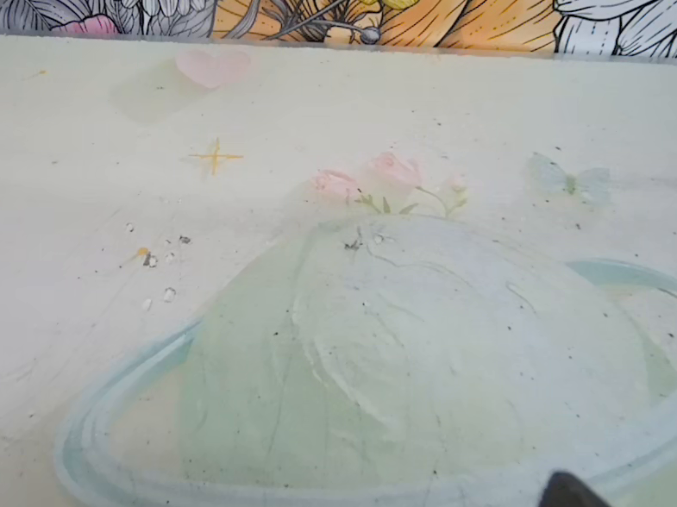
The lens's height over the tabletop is 205 mm.
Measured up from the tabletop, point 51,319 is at 0 mm.
